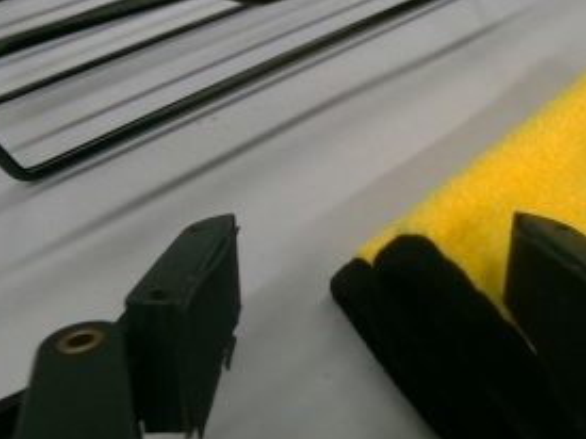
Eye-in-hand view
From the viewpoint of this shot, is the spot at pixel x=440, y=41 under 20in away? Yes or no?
yes

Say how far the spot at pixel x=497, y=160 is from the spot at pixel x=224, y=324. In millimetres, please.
95mm

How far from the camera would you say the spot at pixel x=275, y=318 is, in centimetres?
13.2cm

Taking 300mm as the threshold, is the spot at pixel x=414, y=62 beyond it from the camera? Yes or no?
no

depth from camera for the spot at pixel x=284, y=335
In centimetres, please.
12.9cm

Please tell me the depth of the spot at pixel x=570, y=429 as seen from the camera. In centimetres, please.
8.1cm

